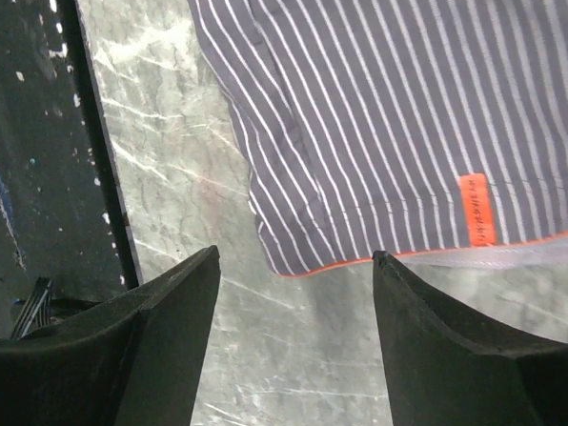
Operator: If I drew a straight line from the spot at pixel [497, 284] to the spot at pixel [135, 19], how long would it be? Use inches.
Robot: 7.9 inches.
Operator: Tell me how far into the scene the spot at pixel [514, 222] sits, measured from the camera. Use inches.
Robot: 6.7 inches.
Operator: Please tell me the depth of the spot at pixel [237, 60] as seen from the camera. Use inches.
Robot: 6.9 inches.
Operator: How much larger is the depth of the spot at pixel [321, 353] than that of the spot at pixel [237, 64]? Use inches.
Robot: 2.1 inches.
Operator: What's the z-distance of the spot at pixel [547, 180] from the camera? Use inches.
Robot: 6.4 inches.
